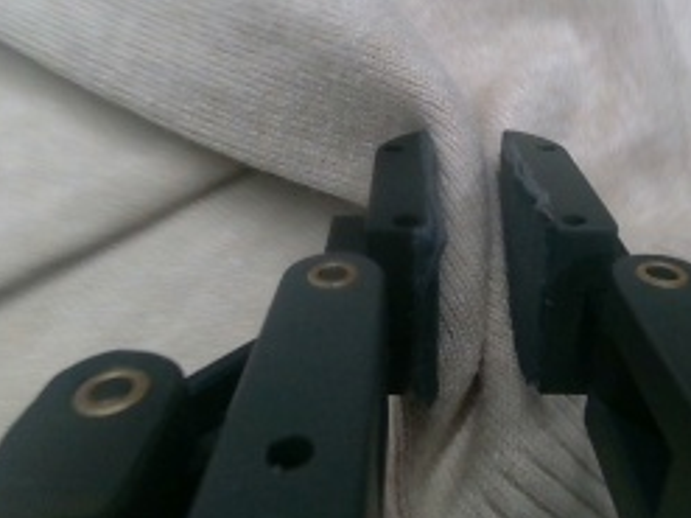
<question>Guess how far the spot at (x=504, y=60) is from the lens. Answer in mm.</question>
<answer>130 millimeters.</answer>
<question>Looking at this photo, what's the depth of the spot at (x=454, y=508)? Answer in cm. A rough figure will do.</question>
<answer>9 centimeters.</answer>
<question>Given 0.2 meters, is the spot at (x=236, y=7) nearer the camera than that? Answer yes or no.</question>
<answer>Yes.</answer>
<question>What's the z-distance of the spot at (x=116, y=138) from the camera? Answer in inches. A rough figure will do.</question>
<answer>5 inches.</answer>
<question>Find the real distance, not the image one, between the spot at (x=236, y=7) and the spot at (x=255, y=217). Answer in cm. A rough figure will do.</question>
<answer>4 centimeters.</answer>
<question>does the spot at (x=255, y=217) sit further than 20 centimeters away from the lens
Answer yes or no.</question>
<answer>No.</answer>
